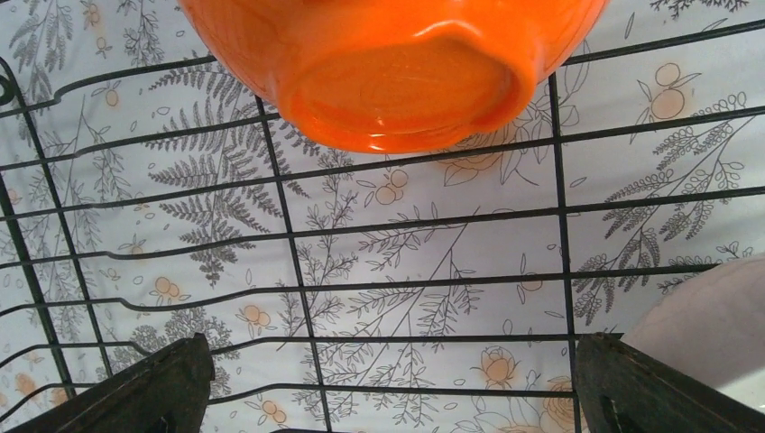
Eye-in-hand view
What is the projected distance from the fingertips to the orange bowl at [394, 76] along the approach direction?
1.3 cm
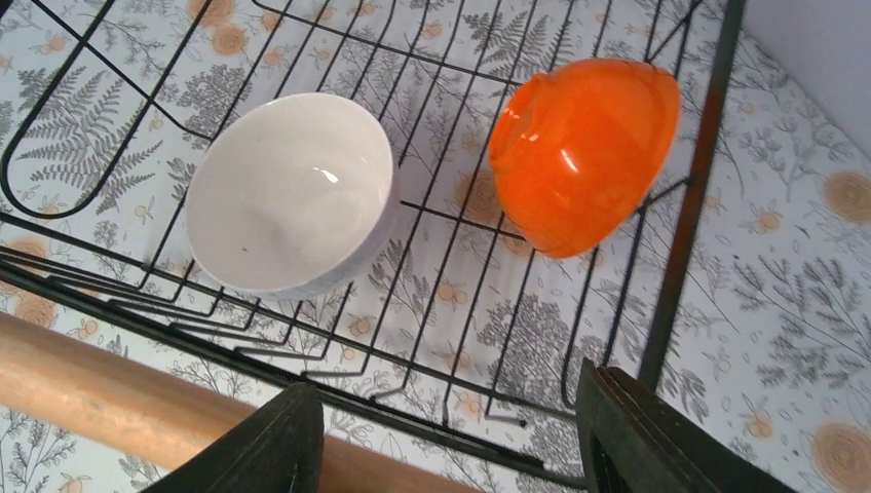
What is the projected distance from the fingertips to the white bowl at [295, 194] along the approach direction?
18.1 cm
